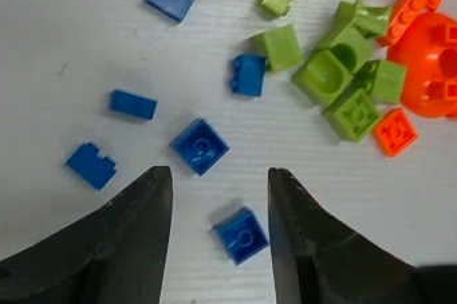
Suppose a check flags an error unless the green brick located at (353, 114) sits right of the gripper from the camera's view. Would the check pass?
Answer: yes
Cutting a strip off one side of this photo to lose the lime green lego located at (322, 79) but keep the small blue brick located at (241, 235), which side should I cut, right or left?
Answer: right
With the camera's rightward direction counted as positive, is the sideways correction the gripper needs to line up with the green brick located at (353, 114) negative or positive?
Answer: positive
Discarding the one that sits lower in the picture, which of the small blue brick located at (241, 235) or the lime green lego located at (322, 79) is kept?
Answer: the lime green lego
With columns numbered from the left edge, is the column shift that would bring the lime green lego located at (322, 79) to the centre negative or positive?
Answer: negative
